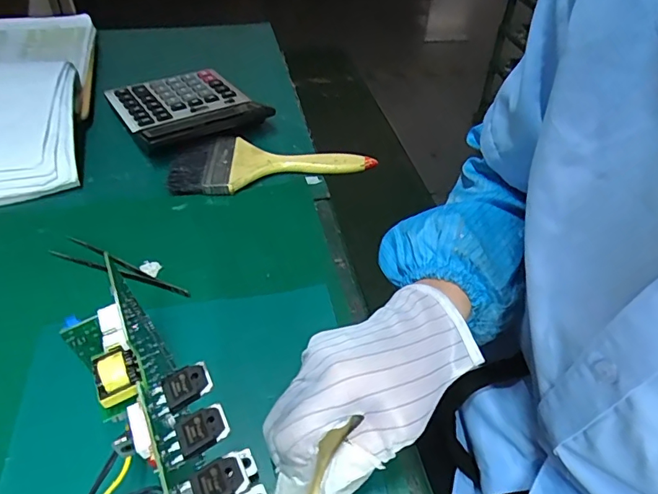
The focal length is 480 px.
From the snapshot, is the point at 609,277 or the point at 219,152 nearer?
the point at 609,277

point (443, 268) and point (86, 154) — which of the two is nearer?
point (443, 268)

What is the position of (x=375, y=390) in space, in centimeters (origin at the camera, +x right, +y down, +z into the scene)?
(2.5, 7.6, 25.3)

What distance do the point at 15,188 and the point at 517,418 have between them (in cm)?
49.5

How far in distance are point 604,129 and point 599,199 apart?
3.6 centimetres

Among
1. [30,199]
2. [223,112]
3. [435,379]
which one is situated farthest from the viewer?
[223,112]

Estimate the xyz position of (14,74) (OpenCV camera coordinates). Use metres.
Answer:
(-0.345, -0.189, 0.530)

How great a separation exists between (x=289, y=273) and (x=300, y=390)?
0.160 metres

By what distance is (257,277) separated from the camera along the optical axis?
408 millimetres

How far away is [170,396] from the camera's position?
0.204 metres

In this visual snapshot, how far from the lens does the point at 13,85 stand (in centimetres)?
52.4

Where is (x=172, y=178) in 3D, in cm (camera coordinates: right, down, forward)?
(-15.7, -6.9, 48.3)

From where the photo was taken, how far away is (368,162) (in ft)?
1.673

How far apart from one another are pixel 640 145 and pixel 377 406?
186 millimetres

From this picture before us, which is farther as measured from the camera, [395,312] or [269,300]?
[269,300]

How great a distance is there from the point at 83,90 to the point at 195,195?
0.856 ft

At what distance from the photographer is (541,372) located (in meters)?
0.279

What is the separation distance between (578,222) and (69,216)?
1.388 ft

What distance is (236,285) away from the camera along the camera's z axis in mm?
400

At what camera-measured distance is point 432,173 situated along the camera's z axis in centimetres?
191.2

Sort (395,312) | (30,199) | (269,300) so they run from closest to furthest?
(395,312)
(269,300)
(30,199)

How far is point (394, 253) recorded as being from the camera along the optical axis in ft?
1.188

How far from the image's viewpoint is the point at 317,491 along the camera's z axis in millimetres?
259
